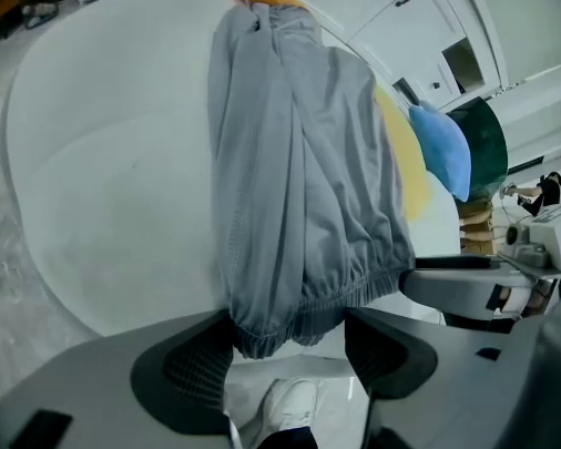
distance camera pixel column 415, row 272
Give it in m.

0.106 metres

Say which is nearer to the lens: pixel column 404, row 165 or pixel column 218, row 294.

pixel column 218, row 294

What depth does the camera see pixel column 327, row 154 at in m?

0.109 metres

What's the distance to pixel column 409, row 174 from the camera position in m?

0.202 metres

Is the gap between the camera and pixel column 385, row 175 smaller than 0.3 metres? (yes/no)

yes

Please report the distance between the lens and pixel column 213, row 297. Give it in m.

0.083 metres

